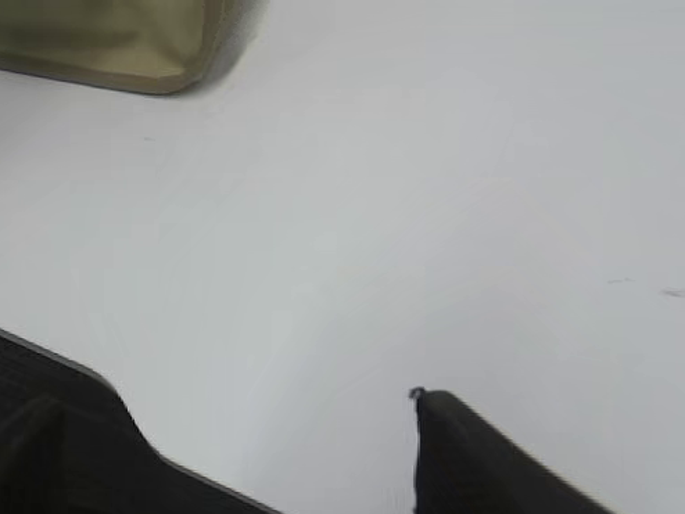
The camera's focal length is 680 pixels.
How far must you still advance to be level with the bag at <154, 47> in cm? Format: JSON
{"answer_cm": 31.6}

What left-right and up-down translation of the end effector aligns it with the bag at <154, 47>, leaving depth alone in cm? Format: JSON Positive means right and up.
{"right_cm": -4.5, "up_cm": 4.7}

